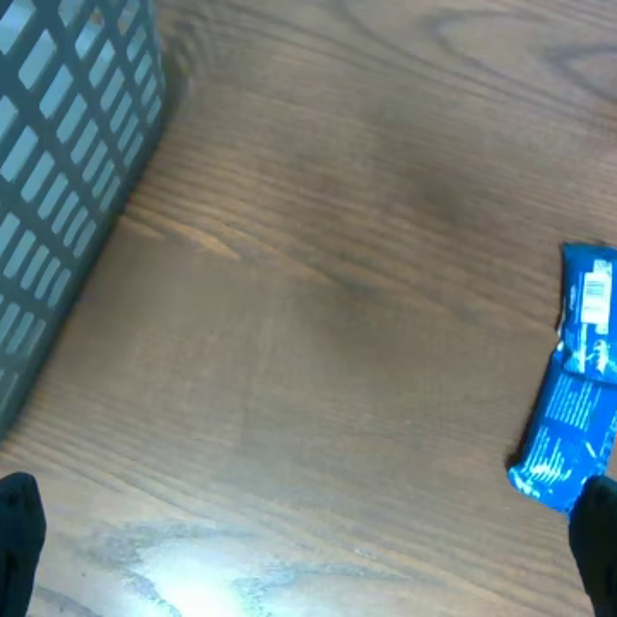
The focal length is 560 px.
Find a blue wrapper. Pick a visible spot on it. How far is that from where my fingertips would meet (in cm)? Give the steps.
Where the fingertips would meet: at (298, 506), depth ~ 9.5 cm
Blue wrapper: at (587, 383), depth ~ 37.5 cm
Ahead = object depth - fingertip depth = 37.5 - 9.5 = 28.0 cm
Right of the fingertips ~ 19.3 cm
Down from the fingertips ~ 1.6 cm
Total distance = sqrt(ahead**2 + right**2 + down**2) = sqrt(28.0**2 + 19.3**2 + 1.6**2) = 34.0 cm
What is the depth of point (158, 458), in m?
0.384
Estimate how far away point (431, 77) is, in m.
0.465
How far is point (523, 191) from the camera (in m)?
0.438
